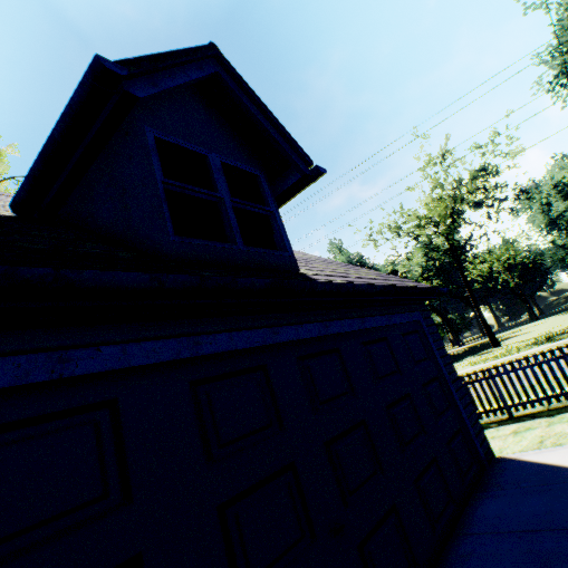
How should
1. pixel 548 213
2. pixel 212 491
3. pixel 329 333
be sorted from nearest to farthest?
1. pixel 212 491
2. pixel 329 333
3. pixel 548 213

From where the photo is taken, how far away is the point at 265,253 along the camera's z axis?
4679 millimetres

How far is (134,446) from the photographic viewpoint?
2.47 meters

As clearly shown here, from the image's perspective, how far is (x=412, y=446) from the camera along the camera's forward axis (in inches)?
196

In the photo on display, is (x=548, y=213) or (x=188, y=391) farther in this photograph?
(x=548, y=213)

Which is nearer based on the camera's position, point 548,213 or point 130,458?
point 130,458

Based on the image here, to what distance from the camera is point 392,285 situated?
6167mm

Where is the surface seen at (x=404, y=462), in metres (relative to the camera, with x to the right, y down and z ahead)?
(1.57, 2.29, 4.67)

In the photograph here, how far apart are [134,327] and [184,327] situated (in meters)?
0.43

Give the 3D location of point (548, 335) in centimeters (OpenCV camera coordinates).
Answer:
(2113, 403, 2769)

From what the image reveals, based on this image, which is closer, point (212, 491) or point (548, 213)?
point (212, 491)

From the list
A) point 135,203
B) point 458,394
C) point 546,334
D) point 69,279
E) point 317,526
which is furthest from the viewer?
point 546,334

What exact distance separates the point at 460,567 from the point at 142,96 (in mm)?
5992

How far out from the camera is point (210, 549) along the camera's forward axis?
8.36 ft

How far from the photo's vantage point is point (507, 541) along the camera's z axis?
164 inches

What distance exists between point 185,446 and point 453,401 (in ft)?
18.7

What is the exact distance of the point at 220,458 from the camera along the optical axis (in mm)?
2873

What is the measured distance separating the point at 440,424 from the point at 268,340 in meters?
3.88

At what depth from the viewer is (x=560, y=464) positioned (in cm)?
551

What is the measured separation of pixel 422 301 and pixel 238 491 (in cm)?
607

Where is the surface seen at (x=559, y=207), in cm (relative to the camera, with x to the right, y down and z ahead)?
(5058, -1423, 6227)

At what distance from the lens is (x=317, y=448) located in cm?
366

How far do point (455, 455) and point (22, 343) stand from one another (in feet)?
20.1
